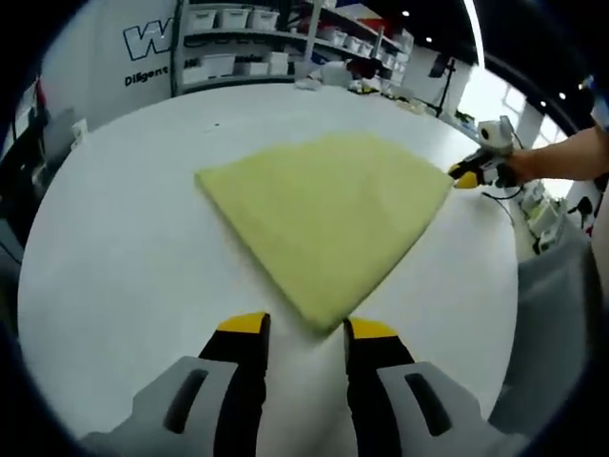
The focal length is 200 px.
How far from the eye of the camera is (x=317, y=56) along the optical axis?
2.445m

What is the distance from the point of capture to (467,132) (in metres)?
2.110

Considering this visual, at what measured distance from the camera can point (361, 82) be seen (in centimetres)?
105.6

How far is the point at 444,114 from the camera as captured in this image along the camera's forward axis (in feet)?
7.372

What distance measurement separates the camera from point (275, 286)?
140 mm

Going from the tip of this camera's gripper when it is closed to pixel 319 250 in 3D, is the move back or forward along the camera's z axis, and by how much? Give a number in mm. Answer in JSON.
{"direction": "forward", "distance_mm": 40}

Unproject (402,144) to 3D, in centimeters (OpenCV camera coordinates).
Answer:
(22.5, -20.2, 42.0)

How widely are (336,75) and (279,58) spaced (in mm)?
982

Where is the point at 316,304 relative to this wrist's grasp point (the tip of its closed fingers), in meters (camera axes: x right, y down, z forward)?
(0.008, 0.002, 0.009)

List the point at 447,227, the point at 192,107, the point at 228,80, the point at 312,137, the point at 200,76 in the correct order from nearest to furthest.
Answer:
the point at 447,227 → the point at 312,137 → the point at 192,107 → the point at 200,76 → the point at 228,80

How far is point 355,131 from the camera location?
0.405 metres

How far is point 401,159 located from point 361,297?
299 millimetres

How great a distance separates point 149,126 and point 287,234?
495 mm

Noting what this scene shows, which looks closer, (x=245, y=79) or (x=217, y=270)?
(x=217, y=270)

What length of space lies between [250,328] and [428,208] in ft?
0.844

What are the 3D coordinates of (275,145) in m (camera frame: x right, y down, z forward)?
(-0.052, -0.130, 0.296)

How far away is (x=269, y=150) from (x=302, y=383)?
278 mm

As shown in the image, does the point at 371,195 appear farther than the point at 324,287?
Yes

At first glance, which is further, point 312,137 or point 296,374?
point 312,137

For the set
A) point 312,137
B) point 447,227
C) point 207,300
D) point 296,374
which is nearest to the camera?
point 296,374

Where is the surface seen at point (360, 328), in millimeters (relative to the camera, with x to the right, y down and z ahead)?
(26, 51, 91)

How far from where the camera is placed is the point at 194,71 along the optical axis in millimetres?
1225

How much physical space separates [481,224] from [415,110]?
118.7 cm

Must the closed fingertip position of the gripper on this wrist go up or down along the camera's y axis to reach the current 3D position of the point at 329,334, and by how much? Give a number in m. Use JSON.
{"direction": "down", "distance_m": 0.020}

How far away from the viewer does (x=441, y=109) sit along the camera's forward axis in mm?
1505

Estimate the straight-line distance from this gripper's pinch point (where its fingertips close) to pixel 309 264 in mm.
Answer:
38

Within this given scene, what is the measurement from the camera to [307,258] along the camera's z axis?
0.518ft
